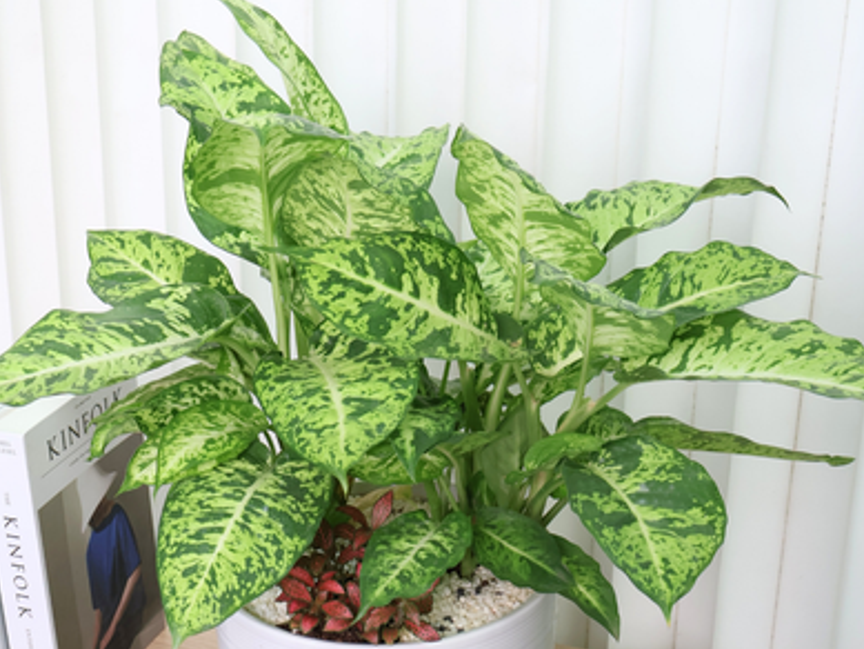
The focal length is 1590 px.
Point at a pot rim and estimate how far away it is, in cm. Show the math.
Location: (400, 645)
Edge pixels: (223, 623), (547, 596)
Span in the image = sqrt((547 - 223)^2 + (623 - 596)^2) = 325 px
Physical span ≈ 21.9 cm
Depth = focal length * physical span / span in the image = 1590 * 21.9 / 325 = 107.1 cm
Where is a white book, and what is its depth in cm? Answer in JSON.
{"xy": [67, 554], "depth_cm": 127.9}
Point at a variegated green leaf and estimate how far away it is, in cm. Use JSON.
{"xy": [87, 350], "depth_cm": 98.4}
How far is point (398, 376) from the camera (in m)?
1.002
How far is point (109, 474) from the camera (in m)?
1.337
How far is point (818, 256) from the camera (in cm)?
122.8
